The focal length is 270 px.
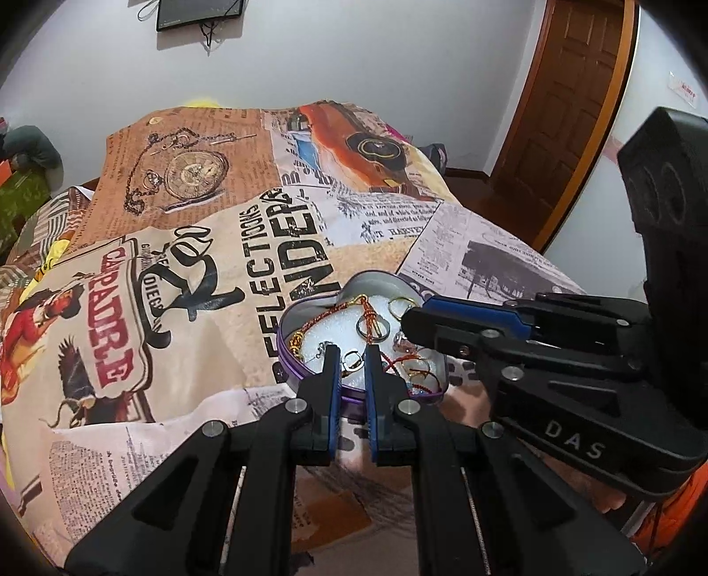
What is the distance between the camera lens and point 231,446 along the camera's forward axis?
6.2 centimetres

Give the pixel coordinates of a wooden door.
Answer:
(571, 110)

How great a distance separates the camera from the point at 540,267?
0.26 meters

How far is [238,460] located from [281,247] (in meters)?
0.19

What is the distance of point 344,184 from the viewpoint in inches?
19.09

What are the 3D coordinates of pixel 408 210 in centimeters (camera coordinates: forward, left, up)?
(30.6, -6.3, 8.8)

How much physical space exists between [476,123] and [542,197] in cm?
69.7

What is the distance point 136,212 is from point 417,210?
0.44 metres

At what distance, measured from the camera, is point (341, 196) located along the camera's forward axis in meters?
0.30

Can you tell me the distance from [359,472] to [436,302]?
0.10 meters

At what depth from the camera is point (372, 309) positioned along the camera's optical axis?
0.18 m

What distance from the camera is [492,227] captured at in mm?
320

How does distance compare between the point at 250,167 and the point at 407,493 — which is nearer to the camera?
the point at 407,493

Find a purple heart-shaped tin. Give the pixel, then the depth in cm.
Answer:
[295,310], 15.5 cm

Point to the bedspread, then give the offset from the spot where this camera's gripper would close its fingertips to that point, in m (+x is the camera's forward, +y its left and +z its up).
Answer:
[199,265], offset (0.068, 0.128, 0.051)

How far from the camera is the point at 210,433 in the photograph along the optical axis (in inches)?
2.40

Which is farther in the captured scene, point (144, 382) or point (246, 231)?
point (246, 231)

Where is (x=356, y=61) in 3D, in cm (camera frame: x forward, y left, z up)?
(103.7, -1.2, 114.2)

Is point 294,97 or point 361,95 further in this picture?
point 361,95

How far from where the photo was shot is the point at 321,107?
64.9cm
